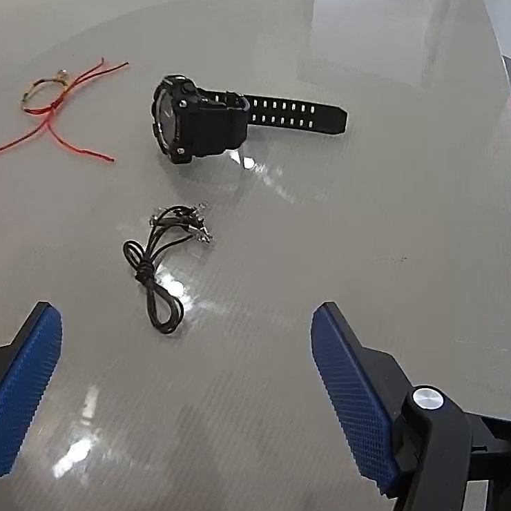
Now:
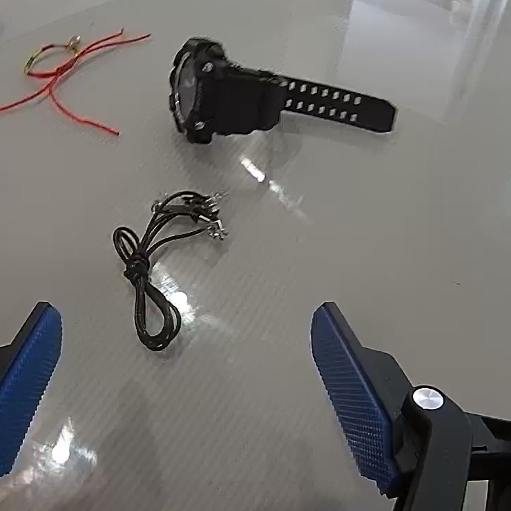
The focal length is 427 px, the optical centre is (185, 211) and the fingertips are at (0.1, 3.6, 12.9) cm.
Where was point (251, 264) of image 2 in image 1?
[237, 260]
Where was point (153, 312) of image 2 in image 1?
[161, 305]
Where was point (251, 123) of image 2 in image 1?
[222, 145]
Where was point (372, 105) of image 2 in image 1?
[325, 112]
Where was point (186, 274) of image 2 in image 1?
[183, 271]
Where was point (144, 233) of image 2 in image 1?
[147, 244]
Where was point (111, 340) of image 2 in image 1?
[124, 341]
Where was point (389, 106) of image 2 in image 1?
[341, 111]
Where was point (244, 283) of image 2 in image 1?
[233, 275]
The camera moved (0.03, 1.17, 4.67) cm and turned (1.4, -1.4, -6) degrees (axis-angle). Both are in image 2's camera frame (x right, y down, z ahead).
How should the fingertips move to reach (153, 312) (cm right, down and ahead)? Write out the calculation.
Match in image 1: (161, 305)
Lens distortion: small
Without the rotation = (161, 305) rotated by (-1.4, 1.4, 6) degrees = (161, 313)
Disparity in x = 161 - 153 = 8 px, too small to triangulate
Estimated depth ~ 16.6 cm
Right of the camera = (x - centre x) * depth / focal length = (153 - 185) * 16.6 / 427 = -1.2 cm
Down from the camera = (y - centre y) * depth / focal length = (312 - 211) * 16.6 / 427 = 3.9 cm
Offset = (right, down, depth) - fingertips = (-1.2, 3.9, 16.6) - (0.1, 3.6, 12.9) = (-1.3, 0.3, 3.7) cm
Would the fingertips close on that exact spot? no
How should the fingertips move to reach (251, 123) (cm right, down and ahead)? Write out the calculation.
Match in image 1: (222, 145)
Lens distortion: small
Without the rotation = (222, 145) rotated by (-1.4, 1.4, 6) degrees = (239, 160)
Disparity in y = 160 - 123 = 37 px
Pixels from centre = 160 - 211 = -51 px
Depth = (focal length * move down - pixels from centre * move ahead) / disparity = (427 * 1.17 - (-51) * 4.67) / 37 = (499.59 - (-238.17)) / 37 = 737.76 / 37 = 19.9 cm
Right of the camera = (x - centre x) * depth / focal length = (251 - 185) * 19.9 / 427 = 3.1 cm
Down from the camera = (y - centre y) * depth / focal length = (123 - 211) * 19.9 / 427 = -4.1 cm
Offset = (right, down, depth) - fingertips = (3.1, -4.1, 19.9) - (0.1, 3.6, 12.9) = (3.0, -7.7, 7.0) cm
Would the fingertips close on that exact spot? no
